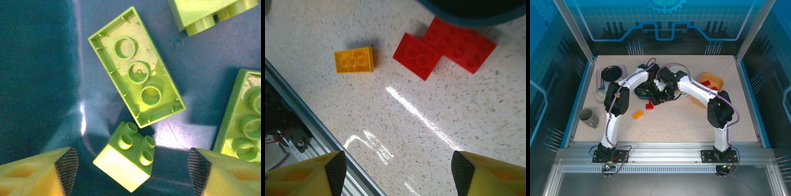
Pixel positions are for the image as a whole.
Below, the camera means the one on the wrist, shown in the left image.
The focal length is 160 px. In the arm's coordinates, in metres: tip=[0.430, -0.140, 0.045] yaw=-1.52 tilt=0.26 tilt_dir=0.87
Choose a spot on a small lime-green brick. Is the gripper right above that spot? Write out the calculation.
Small lime-green brick: pixel (126, 161)
Going straight down, the gripper lands at: (132, 156)
Offset right in the image ≈ -0.003 m
Offset up in the image ≈ -0.002 m
Image right, in the arm's axes = (cos(yaw), sin(yaw)) = (cos(-1.52), sin(-1.52)) = (0.051, -0.999)
Image up, in the arm's axes = (-sin(yaw), cos(yaw)) = (0.999, 0.051)
Move = offset right · image right + offset up · image up = -0.003 · (0.051, -0.999) + (-0.002) · (0.999, 0.051) = (-0.002, 0.003) m
Target = tip + move = (0.430, -0.140) + (-0.002, 0.003) = (0.428, -0.137) m
Length of the move = √((-0.002)² + 0.003²) = 0.004 m
Lined up (within 0.02 m)? 0.004 < 0.02, so yes
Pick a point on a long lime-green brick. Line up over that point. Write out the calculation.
Long lime-green brick: pixel (136, 67)
Going straight down, the gripper lands at: (132, 156)
Offset right in the image ≈ -0.002 m
Offset up in the image ≈ 0.049 m
Image right, in the arm's axes = (cos(yaw), sin(yaw)) = (cos(-1.52), sin(-1.52)) = (0.051, -0.999)
Image up, in the arm's axes = (-sin(yaw), cos(yaw)) = (0.999, 0.051)
Move = offset right · image right + offset up · image up = -0.002 · (0.051, -0.999) + 0.049 · (0.999, 0.051) = (0.049, 0.004) m
Target = tip + move = (0.430, -0.140) + (0.049, 0.004) = (0.479, -0.136) m
Length of the move = √(0.049² + 0.004²) = 0.049 m
Lined up to begin with (within 0.02 m)? 0.049 ≥ 0.02, so no
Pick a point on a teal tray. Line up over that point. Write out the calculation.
Teal tray: pixel (41, 61)
Going straight down, the gripper lands at: (132, 156)
Offset right in the image ≈ -0.053 m
Offset up in the image ≈ 0.054 m
Image right, in the arm's axes = (cos(yaw), sin(yaw)) = (cos(-1.52), sin(-1.52)) = (0.051, -0.999)
Image up, in the arm's axes = (-sin(yaw), cos(yaw)) = (0.999, 0.051)
Move = offset right · image right + offset up · image up = -0.053 · (0.051, -0.999) + 0.054 · (0.999, 0.051) = (0.051, 0.056) m
Target = tip + move = (0.430, -0.140) + (0.051, 0.056) = (0.481, -0.084) m
Length of the move = √(0.051² + 0.056²) = 0.076 m
Lined up to begin with (within 0.02 m)? 0.076 ≥ 0.02, so no
